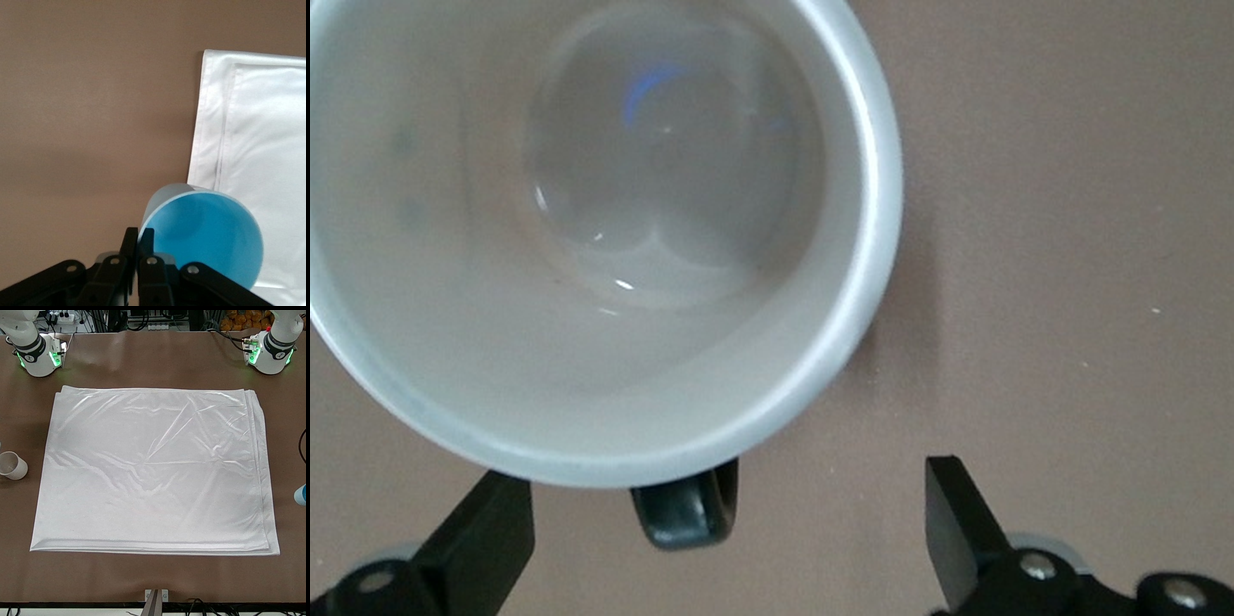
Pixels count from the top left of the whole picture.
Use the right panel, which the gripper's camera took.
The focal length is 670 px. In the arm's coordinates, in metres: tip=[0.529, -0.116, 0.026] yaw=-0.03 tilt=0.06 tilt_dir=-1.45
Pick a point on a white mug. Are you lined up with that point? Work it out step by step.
White mug: at (582, 170)
Spot straight below the gripper: (730, 467)
Gap right in the image: about -0.040 m
Gap up in the image: about 0.071 m
Image right, in the arm's axes = (cos(yaw), sin(yaw)) = (cos(-0.03), sin(-0.03)) = (1.000, -0.030)
Image up, in the arm's axes = (-sin(yaw), cos(yaw)) = (0.030, 1.000)
Move = gap right * image right + gap up * image up = -0.040 * (1.000, -0.030) + 0.071 * (0.030, 1.000) = (-0.038, 0.072) m
New position = tip + move = (0.529, -0.116) + (-0.038, 0.072) = (0.491, -0.044) m
Length of the move = sqrt((-0.038)^2 + 0.072^2) = 0.081 m
Lined up (within 0.02 m)? 0.081 >= 0.02, so no
